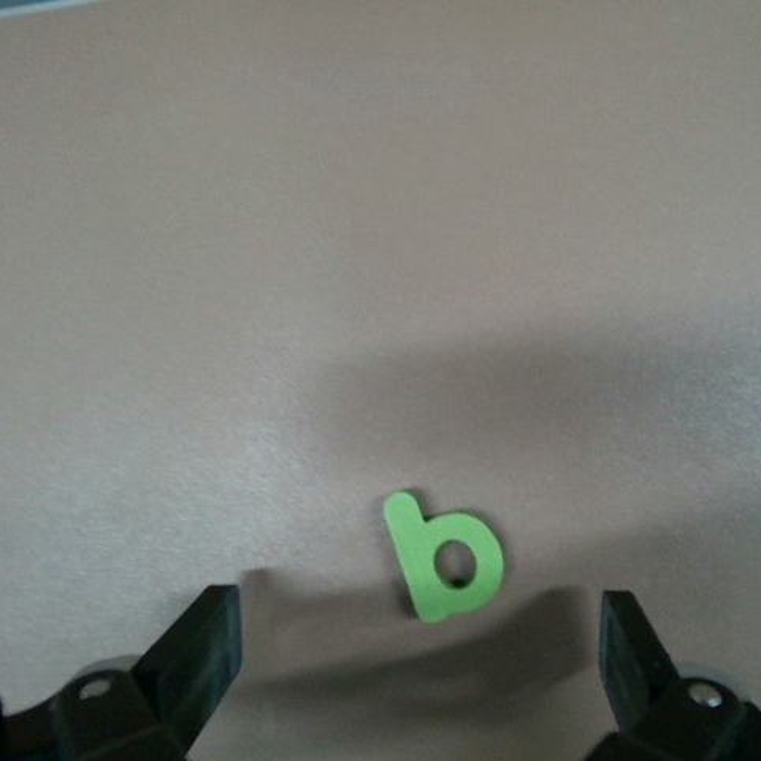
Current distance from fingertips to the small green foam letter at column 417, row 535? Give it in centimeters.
About 2.9 centimeters from the small green foam letter at column 417, row 535.

